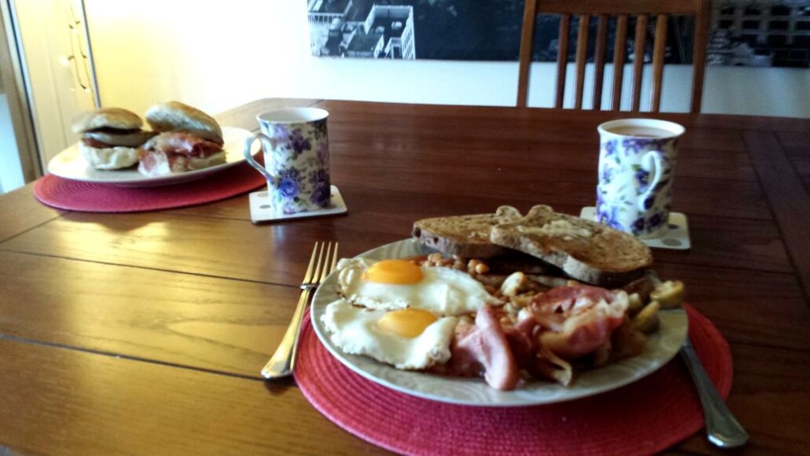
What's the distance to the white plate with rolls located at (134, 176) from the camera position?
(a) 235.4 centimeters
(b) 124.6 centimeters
(b)
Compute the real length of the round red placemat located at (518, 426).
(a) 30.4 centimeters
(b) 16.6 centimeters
(a)
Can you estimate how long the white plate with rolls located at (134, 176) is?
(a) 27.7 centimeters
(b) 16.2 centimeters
(a)
